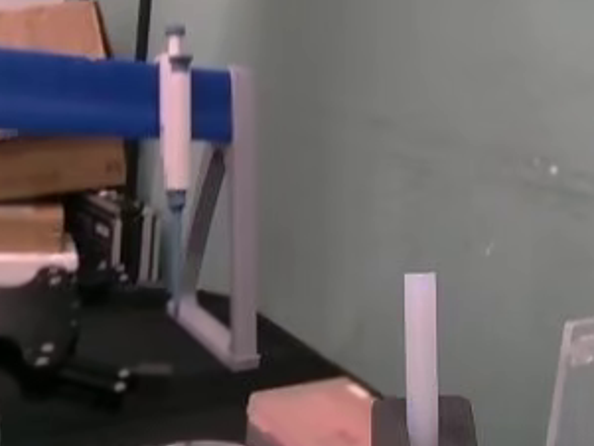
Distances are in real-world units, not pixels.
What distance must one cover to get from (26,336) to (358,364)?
31.76 inches

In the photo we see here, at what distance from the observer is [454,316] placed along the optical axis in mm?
1011

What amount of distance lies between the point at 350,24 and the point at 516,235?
0.471m

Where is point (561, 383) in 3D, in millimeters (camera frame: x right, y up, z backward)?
(117, -71, -342)

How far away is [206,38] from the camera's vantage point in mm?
1666

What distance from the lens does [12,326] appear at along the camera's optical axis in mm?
448

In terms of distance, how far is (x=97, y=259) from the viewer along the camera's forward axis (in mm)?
1885

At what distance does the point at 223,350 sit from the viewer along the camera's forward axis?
757 mm

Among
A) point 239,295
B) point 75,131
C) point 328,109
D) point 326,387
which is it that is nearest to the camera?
point 326,387

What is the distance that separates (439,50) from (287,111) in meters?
0.409

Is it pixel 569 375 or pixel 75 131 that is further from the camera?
pixel 75 131

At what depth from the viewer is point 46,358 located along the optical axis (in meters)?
0.436

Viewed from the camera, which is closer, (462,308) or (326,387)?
(326,387)

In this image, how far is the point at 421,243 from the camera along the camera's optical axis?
1.067 meters

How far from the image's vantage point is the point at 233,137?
73.4cm

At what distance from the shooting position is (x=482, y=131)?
37.70 inches

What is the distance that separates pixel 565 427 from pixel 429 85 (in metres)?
0.754

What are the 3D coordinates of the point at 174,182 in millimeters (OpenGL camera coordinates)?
(-103, 36, -677)

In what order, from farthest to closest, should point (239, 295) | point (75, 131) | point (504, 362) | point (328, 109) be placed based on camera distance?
point (328, 109), point (504, 362), point (239, 295), point (75, 131)

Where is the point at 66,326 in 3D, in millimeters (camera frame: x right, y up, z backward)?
(-128, -57, -457)

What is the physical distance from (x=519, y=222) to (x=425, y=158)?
19.2cm

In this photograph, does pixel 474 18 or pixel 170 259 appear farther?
pixel 474 18

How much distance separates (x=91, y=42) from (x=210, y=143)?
3.798 ft
